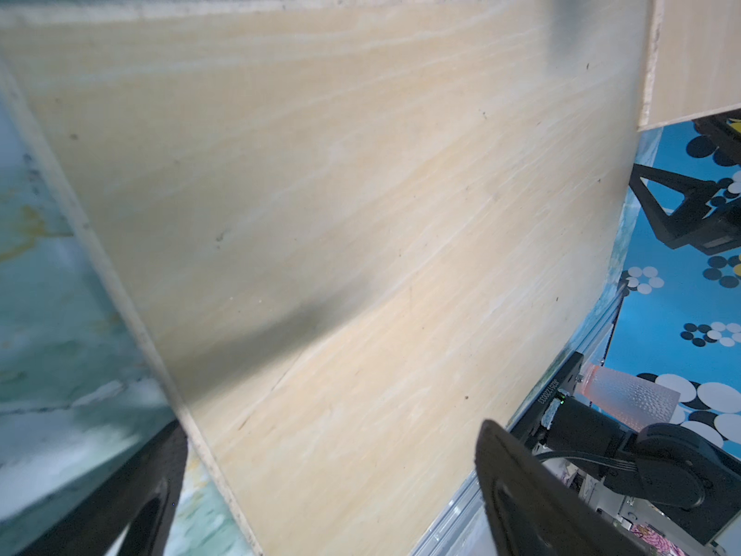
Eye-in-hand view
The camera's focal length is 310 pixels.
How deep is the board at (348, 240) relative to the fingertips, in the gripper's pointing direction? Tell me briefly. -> Approx. 4.0 centimetres.
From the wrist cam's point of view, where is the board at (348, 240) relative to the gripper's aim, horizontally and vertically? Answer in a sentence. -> Jog 0.8 centimetres to the right and 4.4 centimetres up.
